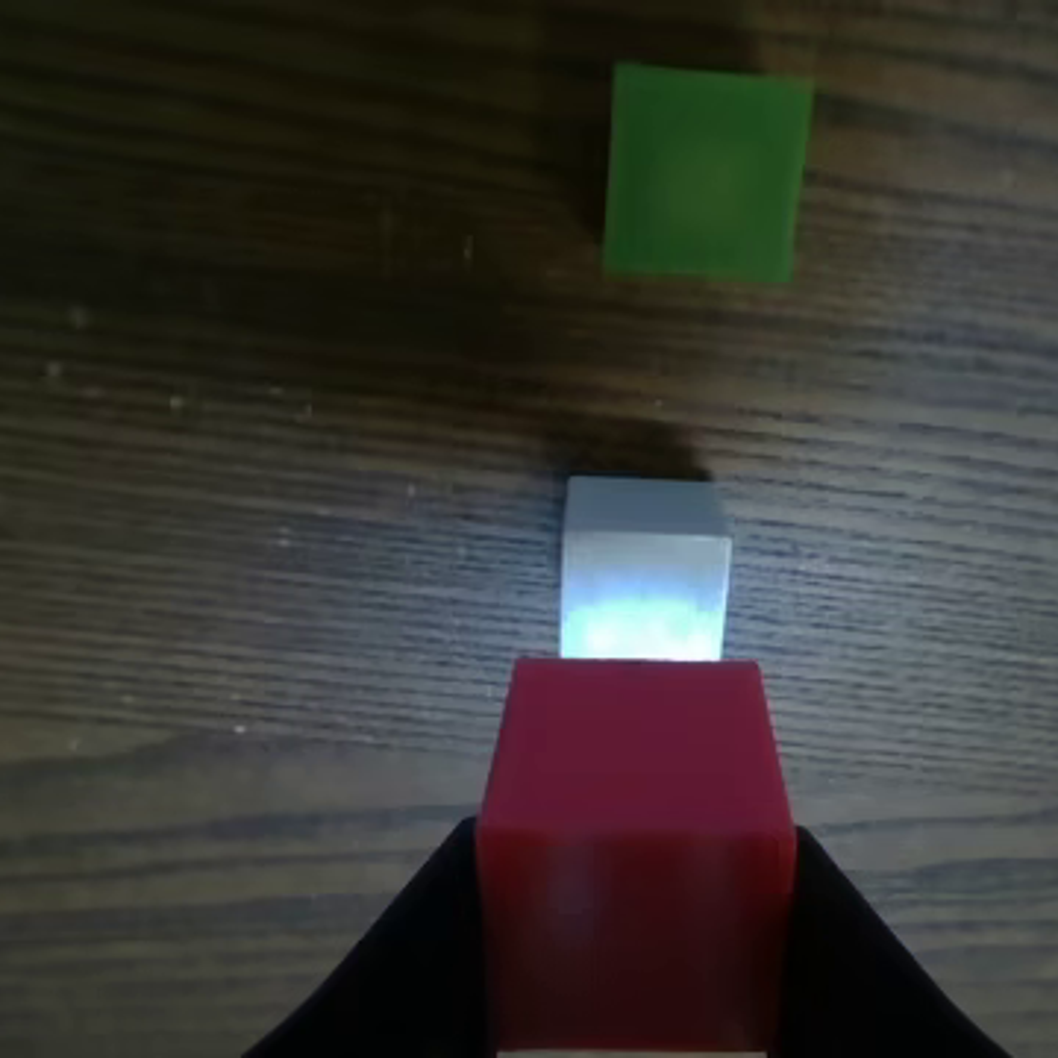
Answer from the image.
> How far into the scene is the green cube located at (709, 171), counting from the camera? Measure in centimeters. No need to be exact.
12 cm
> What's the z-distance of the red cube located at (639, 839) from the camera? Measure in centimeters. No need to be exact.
8 cm
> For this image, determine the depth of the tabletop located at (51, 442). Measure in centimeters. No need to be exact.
16 cm
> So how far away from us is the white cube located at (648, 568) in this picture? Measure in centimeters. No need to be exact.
14 cm
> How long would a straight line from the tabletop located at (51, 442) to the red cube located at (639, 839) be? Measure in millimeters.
138 mm
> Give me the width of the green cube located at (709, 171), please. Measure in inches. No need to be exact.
1 in
